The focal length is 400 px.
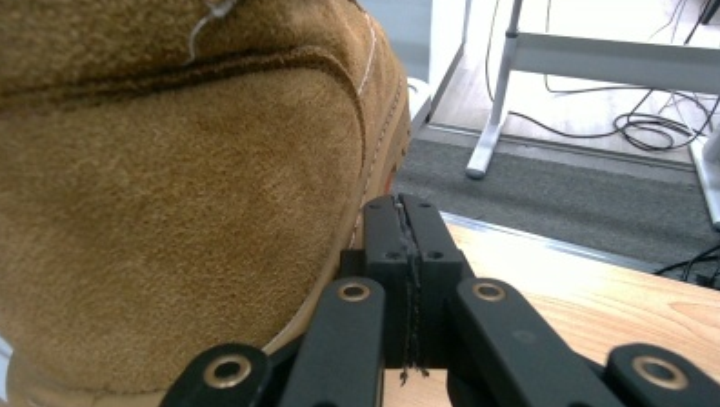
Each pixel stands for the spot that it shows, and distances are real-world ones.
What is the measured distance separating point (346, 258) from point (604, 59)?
5.218 ft

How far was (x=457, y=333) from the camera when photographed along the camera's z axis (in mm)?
74

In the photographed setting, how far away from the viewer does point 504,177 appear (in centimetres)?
142.1

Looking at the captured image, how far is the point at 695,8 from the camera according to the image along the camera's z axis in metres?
2.318

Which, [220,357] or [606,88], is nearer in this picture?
[220,357]

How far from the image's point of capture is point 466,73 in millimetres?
2015

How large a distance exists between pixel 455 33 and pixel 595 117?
0.747 meters

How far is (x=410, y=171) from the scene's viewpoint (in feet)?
4.834

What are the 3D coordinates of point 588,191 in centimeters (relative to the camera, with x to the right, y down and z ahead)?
(78.3, -4.1, 134.5)

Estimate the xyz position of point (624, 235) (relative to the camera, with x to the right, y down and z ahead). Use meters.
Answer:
(0.808, 0.097, 1.193)

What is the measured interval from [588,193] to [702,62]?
0.524m

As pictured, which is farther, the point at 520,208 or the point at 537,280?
the point at 520,208

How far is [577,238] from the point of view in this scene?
119.3 centimetres

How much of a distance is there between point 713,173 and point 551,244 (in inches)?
26.37

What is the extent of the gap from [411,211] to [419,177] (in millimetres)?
1362

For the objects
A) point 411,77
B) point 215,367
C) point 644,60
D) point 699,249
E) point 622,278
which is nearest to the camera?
point 215,367

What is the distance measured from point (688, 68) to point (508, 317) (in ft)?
5.411

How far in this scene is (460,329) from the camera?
0.226ft

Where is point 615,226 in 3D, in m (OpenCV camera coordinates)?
(0.800, 0.071, 1.224)

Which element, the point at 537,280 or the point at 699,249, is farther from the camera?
the point at 699,249

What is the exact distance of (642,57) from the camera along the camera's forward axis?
1295mm

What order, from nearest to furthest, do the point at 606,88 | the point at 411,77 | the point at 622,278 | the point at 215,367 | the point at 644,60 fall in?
the point at 215,367
the point at 622,278
the point at 644,60
the point at 411,77
the point at 606,88

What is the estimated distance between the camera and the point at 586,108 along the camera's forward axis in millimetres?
1731
